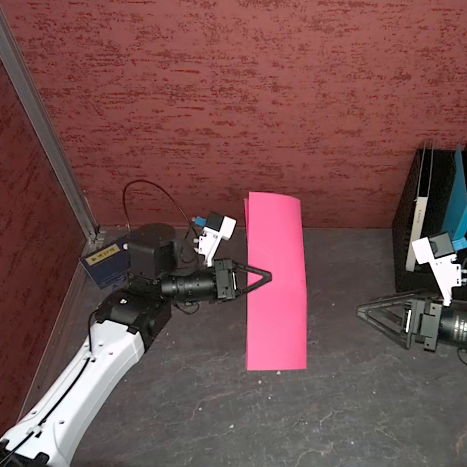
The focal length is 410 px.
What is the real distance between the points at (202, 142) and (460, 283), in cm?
74.0
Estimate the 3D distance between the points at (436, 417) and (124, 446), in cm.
66.1
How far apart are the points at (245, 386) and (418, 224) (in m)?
0.54
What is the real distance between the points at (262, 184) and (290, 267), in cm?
49.4
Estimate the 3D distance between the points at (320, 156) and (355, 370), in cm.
54.5
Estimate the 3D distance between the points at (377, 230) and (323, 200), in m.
0.19
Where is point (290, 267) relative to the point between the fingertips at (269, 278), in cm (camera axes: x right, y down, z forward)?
3.6, -1.9, 2.8
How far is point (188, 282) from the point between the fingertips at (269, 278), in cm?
14.0
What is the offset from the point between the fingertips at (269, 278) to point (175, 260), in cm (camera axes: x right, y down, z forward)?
-14.0, -2.9, -8.4
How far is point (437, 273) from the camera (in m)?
0.52
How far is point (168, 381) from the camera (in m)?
0.93
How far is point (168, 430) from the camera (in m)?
0.86
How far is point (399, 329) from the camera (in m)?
0.50
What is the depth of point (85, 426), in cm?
46.6
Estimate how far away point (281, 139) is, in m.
1.03
